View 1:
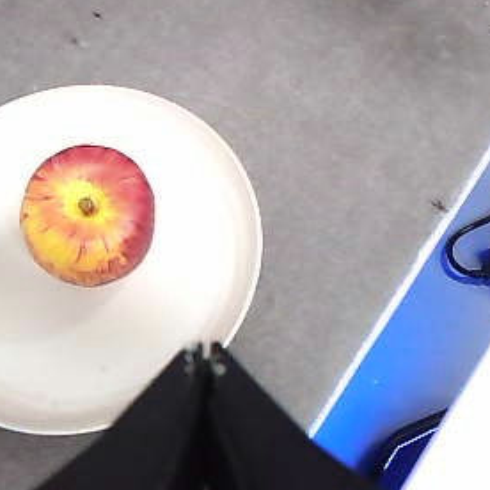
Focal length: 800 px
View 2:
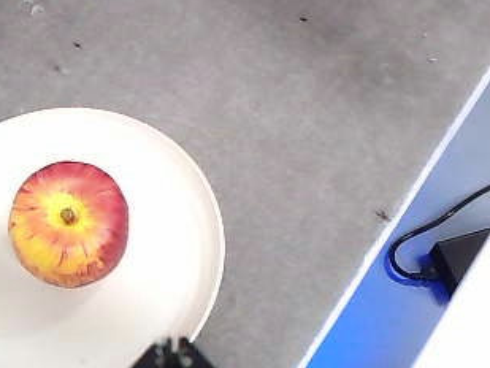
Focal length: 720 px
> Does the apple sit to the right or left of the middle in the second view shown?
left
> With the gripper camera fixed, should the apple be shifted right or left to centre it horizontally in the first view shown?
right
